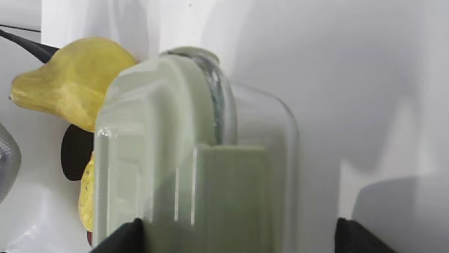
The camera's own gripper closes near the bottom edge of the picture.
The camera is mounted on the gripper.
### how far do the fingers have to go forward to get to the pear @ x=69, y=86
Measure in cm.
17.8 cm

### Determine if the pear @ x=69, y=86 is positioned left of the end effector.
yes

